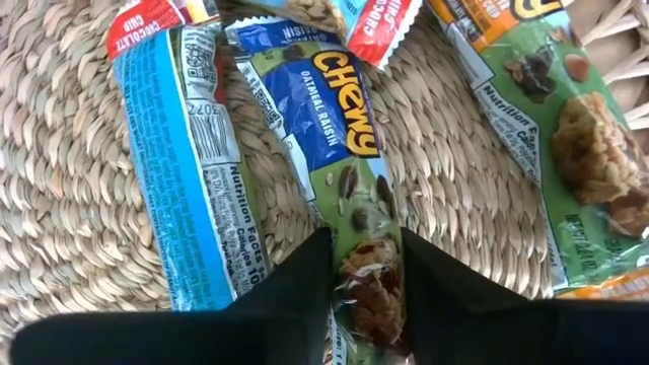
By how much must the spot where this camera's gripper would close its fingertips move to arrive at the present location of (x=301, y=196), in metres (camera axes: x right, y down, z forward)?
(-0.021, -0.014, 0.005)

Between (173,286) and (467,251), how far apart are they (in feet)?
0.303

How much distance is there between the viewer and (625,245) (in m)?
0.088

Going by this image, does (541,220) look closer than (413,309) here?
No

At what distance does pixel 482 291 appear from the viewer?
6.3 centimetres

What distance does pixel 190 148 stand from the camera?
8.9 centimetres

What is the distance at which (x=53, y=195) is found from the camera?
12.0cm

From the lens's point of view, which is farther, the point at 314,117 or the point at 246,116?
the point at 246,116

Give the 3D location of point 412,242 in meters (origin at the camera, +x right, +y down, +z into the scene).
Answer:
(0.022, 0.016, 0.089)

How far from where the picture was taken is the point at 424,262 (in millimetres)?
77

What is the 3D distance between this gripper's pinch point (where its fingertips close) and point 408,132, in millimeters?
40

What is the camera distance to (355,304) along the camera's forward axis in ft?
0.280

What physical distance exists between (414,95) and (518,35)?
0.036 metres

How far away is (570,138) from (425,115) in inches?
1.69

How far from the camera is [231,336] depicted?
3.4cm

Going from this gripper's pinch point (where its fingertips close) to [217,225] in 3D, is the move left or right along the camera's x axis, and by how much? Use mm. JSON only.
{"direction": "left", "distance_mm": 42}

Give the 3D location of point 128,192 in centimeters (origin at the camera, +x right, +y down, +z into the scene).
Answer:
(-7.3, 0.3, 11.7)

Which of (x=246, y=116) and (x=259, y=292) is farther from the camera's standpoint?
(x=246, y=116)

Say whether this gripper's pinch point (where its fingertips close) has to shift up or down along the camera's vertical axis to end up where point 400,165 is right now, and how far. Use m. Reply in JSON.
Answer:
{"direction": "up", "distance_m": 0.024}

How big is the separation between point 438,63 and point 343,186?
0.060 m

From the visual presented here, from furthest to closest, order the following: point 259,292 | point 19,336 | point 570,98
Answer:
1. point 570,98
2. point 259,292
3. point 19,336

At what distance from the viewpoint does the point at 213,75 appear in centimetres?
10.0

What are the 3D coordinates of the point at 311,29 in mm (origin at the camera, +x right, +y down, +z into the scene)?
(-6, -45, 96)

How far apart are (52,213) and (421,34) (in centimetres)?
14.8

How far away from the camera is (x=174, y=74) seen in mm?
91

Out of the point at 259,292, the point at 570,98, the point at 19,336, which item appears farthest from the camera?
the point at 570,98

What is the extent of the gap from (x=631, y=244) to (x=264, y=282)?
97 mm
